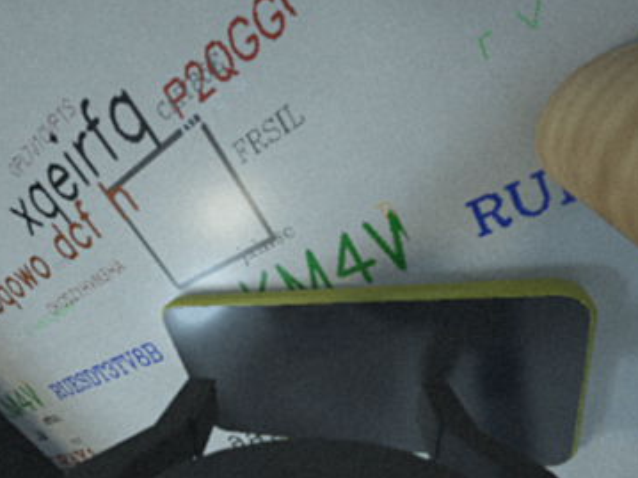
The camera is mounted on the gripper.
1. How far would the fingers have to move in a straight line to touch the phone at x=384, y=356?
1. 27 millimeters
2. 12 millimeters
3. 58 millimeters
1
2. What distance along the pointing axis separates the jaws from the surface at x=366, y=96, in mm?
10 millimeters
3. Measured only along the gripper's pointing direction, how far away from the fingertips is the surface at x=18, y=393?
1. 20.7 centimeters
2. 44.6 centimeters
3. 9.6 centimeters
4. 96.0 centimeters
3
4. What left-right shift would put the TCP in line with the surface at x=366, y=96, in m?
0.013 meters to the right
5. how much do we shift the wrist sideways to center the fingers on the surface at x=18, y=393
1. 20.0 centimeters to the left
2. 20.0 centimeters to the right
1
